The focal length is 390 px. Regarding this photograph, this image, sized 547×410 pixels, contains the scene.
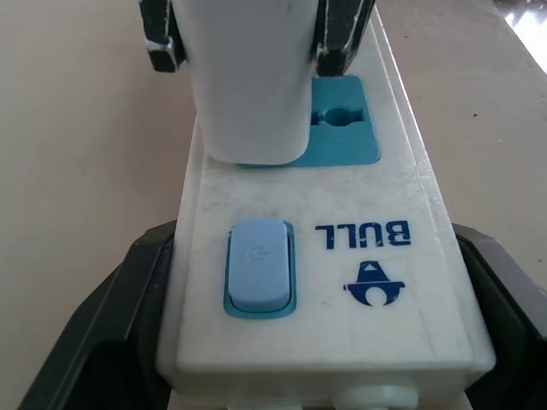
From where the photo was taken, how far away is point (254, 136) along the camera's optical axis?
0.270 feet

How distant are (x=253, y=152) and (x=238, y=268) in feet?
0.089

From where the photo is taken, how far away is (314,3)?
0.061 meters

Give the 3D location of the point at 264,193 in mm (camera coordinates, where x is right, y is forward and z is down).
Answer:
(-2, 87, -3)

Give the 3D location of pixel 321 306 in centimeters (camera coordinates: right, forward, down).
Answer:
(0.9, 7.1, 1.9)

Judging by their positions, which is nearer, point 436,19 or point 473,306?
point 473,306

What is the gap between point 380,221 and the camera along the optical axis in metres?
0.081

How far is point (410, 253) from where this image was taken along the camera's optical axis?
0.247 feet

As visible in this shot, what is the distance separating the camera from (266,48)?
6.5 cm

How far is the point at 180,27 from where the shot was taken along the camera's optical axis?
6.6 cm

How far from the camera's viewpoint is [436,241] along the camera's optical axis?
7.7cm

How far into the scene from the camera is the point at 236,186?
8.9cm

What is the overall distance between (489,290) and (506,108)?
0.381 ft

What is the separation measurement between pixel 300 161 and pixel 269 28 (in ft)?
0.110

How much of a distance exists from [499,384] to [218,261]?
54mm

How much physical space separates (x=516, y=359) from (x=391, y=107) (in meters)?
0.066

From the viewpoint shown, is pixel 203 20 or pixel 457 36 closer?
pixel 203 20

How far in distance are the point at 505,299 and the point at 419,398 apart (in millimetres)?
25

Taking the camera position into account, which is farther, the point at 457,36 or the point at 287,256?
the point at 457,36

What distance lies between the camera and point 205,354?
6.6cm

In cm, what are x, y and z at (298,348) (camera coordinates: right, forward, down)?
(0.4, 6.7, 2.5)
